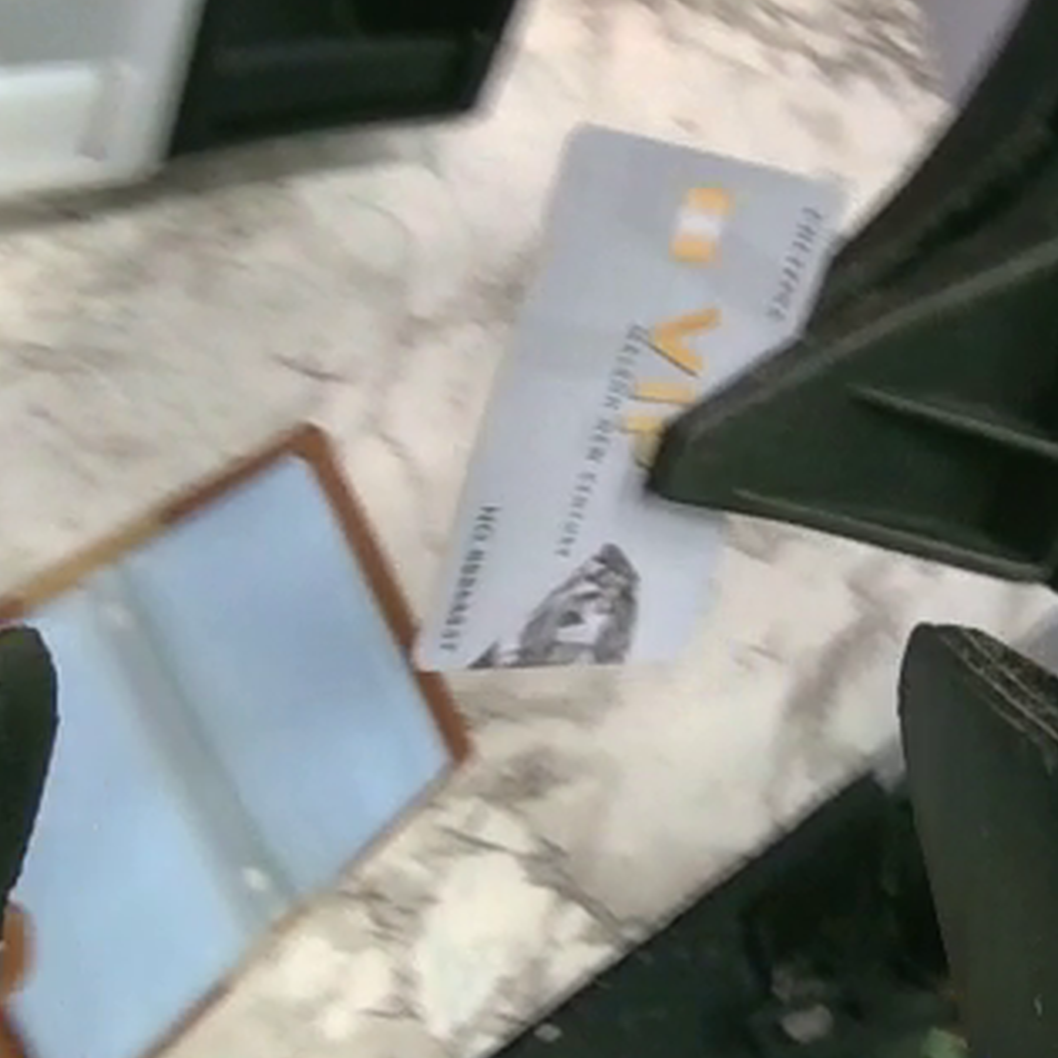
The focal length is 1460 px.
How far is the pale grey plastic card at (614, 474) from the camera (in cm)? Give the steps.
True size ≈ 8.5 cm
Edge pixels: (555, 668), (713, 151)
Size in the image = √((713 - 555)² + (668 - 151)²) = 541 px
Depth = focal length · true size / size in the image = 1460 · 8.5 / 541 = 22.9 cm
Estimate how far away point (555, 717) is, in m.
0.442
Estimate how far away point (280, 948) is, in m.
0.354
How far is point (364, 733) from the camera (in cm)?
37.3
